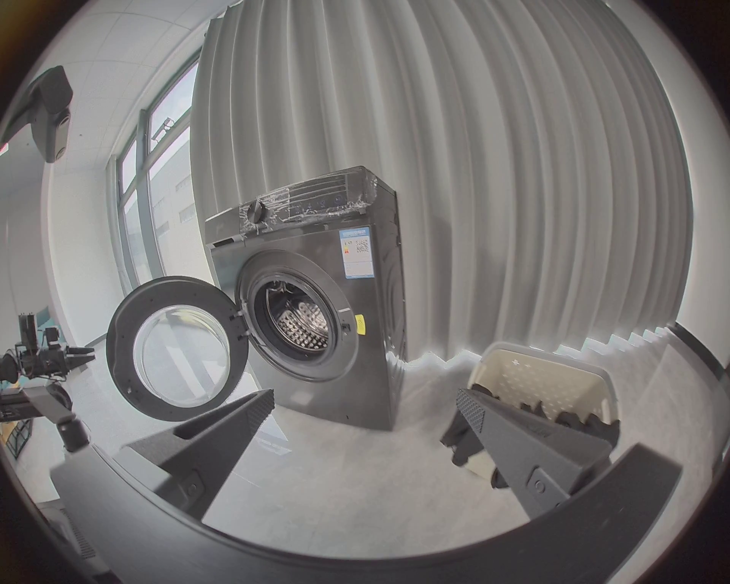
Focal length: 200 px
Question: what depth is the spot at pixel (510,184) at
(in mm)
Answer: 593

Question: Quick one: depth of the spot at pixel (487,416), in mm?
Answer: 69

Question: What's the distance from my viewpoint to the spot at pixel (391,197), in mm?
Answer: 641

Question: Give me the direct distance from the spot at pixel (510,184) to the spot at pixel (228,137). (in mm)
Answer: 1409

